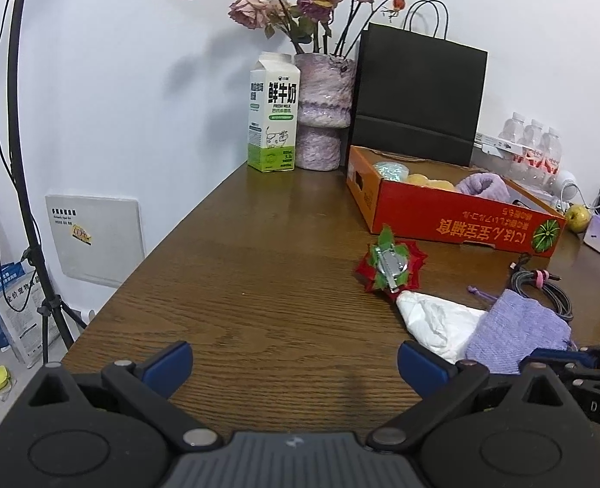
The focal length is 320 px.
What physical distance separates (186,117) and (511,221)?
29.13 inches

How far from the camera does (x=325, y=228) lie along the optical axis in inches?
15.91

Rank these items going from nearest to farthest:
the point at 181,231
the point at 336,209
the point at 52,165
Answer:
the point at 181,231, the point at 336,209, the point at 52,165

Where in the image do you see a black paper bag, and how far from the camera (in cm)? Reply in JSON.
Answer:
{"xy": [420, 101], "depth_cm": 56.9}

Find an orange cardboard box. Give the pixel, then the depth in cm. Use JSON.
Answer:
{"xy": [461, 217], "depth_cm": 38.0}

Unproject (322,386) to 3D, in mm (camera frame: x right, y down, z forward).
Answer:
(14, 89, 188)

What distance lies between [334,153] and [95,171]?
0.71m

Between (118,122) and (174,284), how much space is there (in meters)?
0.73

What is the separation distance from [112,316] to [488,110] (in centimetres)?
84.1

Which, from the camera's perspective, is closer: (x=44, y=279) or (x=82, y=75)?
(x=44, y=279)

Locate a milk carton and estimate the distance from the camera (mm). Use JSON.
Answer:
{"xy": [273, 114], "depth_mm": 564}

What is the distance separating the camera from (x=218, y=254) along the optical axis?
12.61 inches

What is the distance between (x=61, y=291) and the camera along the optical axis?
42.02 inches

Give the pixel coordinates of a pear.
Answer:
(577,217)

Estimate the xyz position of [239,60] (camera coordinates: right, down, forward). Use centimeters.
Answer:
(-14.0, -43.5, 66.6)

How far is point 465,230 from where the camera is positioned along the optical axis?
39.0 cm

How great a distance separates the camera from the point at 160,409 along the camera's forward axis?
65 millimetres

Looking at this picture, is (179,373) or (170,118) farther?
(170,118)

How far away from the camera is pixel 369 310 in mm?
261

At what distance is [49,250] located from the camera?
97.7cm

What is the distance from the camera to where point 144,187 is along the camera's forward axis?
0.83 m
